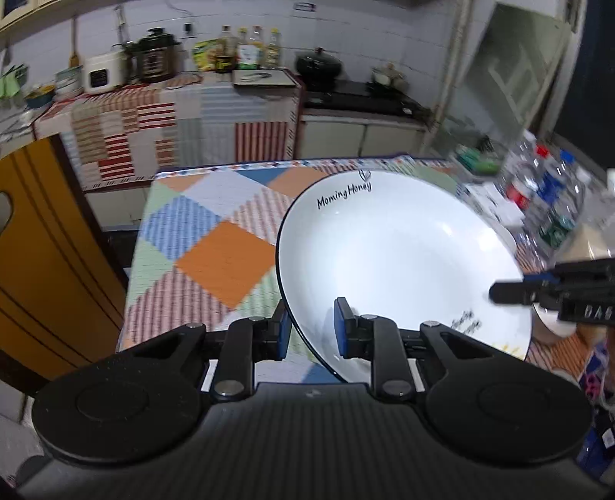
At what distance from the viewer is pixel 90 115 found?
91.6 centimetres

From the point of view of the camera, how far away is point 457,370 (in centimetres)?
6.2

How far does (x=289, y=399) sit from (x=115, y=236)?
174.2 cm

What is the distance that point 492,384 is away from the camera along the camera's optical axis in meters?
0.054

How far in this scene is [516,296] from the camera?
16.6 cm

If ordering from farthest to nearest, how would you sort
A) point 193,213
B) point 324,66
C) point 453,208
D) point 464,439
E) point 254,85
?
point 324,66, point 254,85, point 193,213, point 453,208, point 464,439

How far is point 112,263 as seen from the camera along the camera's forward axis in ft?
1.727

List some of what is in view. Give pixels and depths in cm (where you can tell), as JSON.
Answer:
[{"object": "table", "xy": [215, 246], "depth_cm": 42.6}, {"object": "large white plate", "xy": [399, 265], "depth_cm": 20.3}, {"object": "yellow chair", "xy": [42, 246]}]

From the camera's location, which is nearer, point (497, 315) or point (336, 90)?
point (497, 315)

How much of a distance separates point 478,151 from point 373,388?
0.709m

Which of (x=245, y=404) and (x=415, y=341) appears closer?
(x=245, y=404)

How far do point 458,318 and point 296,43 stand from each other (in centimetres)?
166.7

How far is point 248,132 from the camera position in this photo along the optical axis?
124.9 cm

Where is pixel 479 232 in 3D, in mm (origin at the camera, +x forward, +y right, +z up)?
(216, 144, 4)

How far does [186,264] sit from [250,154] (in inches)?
41.07

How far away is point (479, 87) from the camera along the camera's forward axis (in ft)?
3.088

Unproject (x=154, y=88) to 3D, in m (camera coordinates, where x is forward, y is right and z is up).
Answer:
(1.026, -0.704, 0.673)

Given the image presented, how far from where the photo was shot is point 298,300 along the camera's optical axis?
0.152 m
